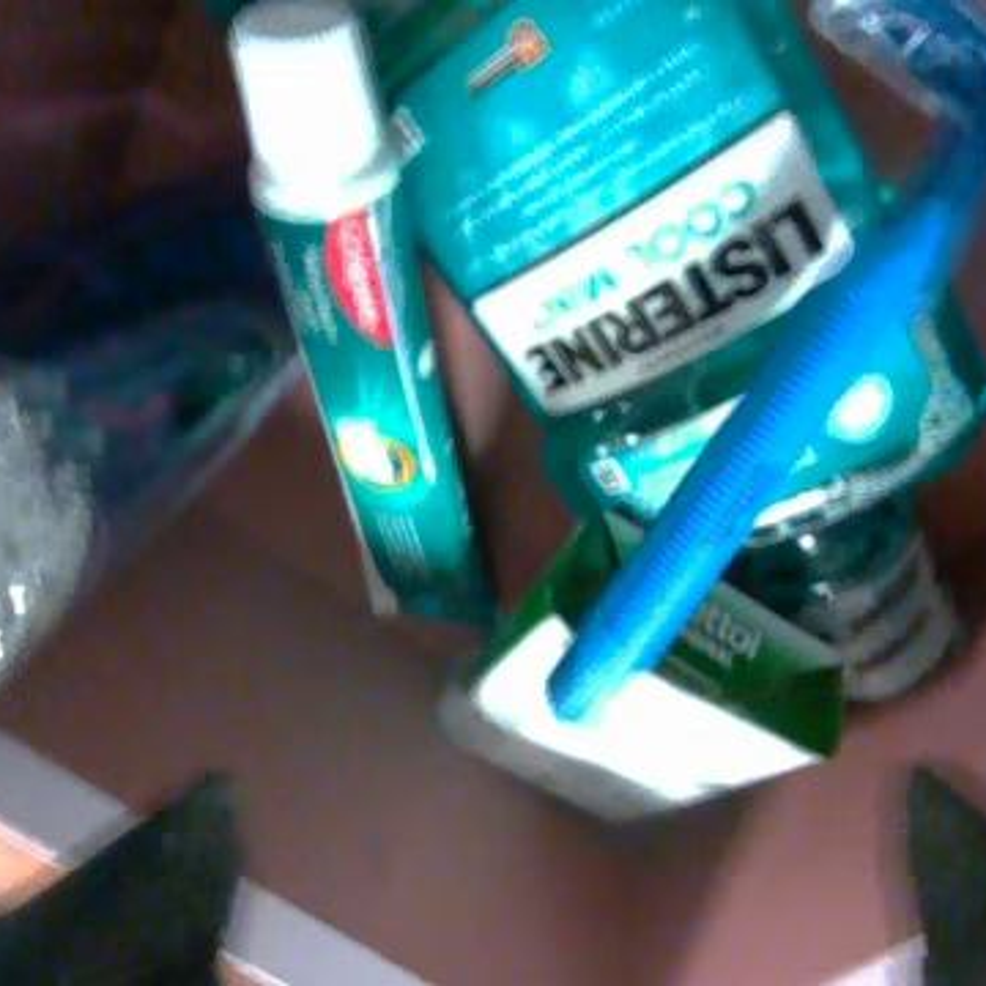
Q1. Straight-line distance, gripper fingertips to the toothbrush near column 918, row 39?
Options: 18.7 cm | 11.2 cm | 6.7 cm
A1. 11.2 cm

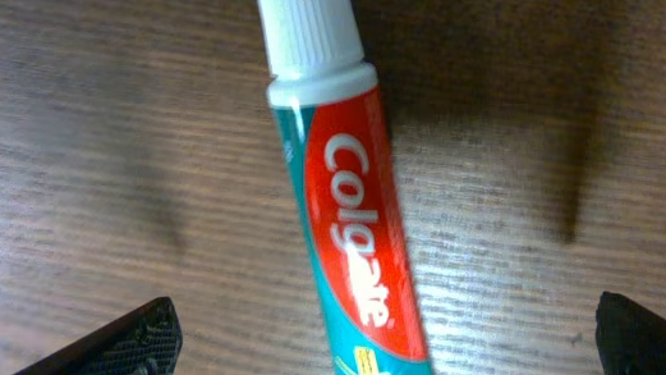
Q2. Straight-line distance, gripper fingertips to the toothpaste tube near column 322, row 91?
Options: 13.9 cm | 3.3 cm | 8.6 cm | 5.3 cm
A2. 5.3 cm

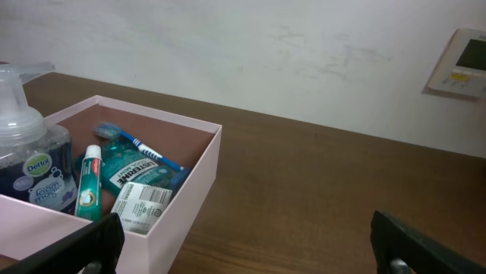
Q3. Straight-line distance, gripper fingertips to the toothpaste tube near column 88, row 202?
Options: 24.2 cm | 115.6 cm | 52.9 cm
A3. 24.2 cm

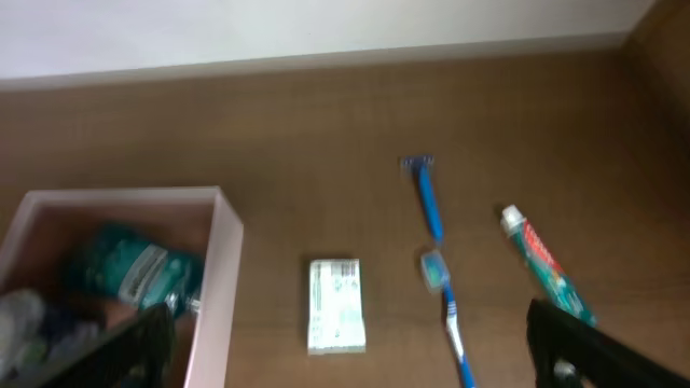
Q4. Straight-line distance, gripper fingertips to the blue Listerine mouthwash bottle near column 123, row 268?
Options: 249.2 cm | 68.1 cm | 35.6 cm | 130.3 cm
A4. 35.6 cm

